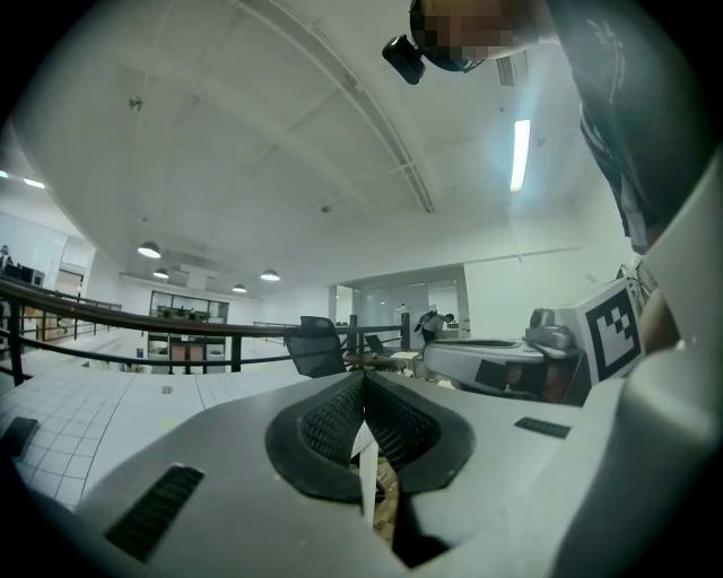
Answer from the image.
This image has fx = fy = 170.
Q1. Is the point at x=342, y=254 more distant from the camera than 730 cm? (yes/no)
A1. no

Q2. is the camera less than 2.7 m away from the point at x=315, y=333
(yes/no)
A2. yes

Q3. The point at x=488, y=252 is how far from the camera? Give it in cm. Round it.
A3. It's roughly 260 cm from the lens.

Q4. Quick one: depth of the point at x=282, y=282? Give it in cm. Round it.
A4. I'd estimate 548 cm.

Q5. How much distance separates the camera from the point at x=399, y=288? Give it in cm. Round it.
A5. It's 526 cm away.

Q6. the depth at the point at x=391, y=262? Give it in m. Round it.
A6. I'd estimate 3.61 m.

